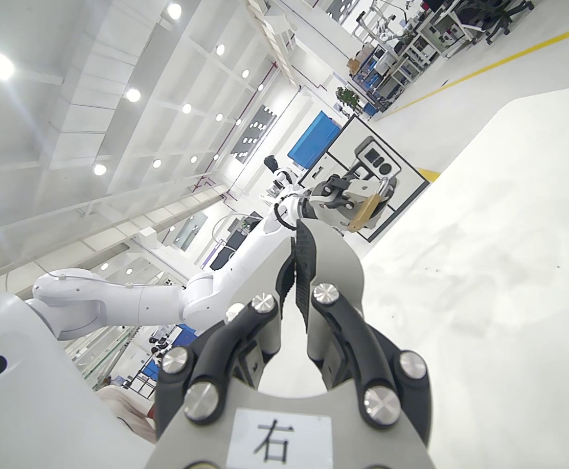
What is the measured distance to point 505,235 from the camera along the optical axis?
290 mm

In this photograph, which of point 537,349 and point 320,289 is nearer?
point 320,289

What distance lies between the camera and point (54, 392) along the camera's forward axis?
31.5cm

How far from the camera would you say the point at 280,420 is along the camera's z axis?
0.176 feet

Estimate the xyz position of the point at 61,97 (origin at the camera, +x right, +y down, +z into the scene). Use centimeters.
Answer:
(-255.0, -157.8, 260.9)

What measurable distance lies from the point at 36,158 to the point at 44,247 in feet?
4.914

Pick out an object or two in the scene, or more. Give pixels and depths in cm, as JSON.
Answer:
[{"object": "padlock", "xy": [366, 210], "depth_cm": 24.4}]

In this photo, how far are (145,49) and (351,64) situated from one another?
3.557 m

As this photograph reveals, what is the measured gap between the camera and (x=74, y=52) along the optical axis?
2.417 meters

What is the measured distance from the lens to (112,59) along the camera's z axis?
266.8 cm

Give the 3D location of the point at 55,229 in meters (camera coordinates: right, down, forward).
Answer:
(-3.482, -0.091, 3.560)

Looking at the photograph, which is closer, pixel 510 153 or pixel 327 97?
pixel 510 153

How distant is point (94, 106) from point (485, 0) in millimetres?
4919

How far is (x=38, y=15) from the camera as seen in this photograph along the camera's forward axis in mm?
1890

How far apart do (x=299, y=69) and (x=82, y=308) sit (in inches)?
249.18

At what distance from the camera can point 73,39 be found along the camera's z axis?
7.529 feet

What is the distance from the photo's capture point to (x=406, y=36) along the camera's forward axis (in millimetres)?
4093
